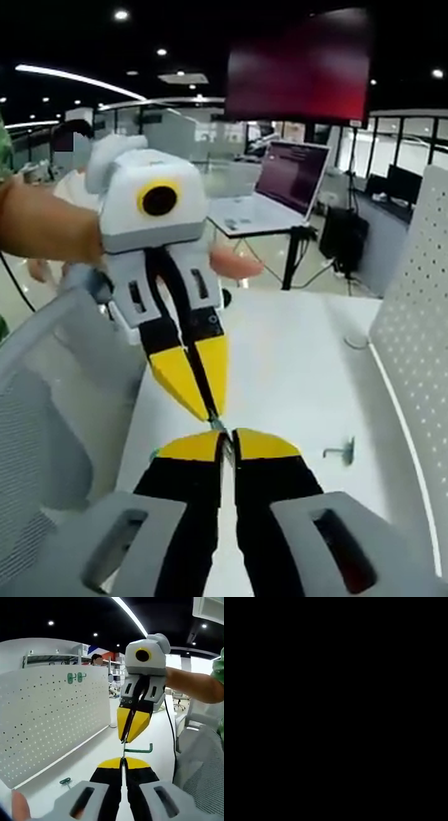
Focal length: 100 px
Work out whether the spot at column 75, row 670 or the white perforated pegboard at pixel column 40, row 718 is the more distant one.
the spot at column 75, row 670
Less than 0.74 m from the camera: is that where the spot at column 83, row 699 is?
yes
Which is nearer to us in this shot, the spot at column 90, row 761 or the spot at column 178, row 682?
the spot at column 178, row 682
am i right that the spot at column 119, row 728 is further from camera than the spot at column 160, row 757
no
The spot at column 182, row 738 is less than 0.5 m from camera, true?
no
Now find how far the white perforated pegboard at pixel column 40, row 718 is from the spot at column 178, row 682. Answer in metres. No need to be exact.
approximately 0.44 m
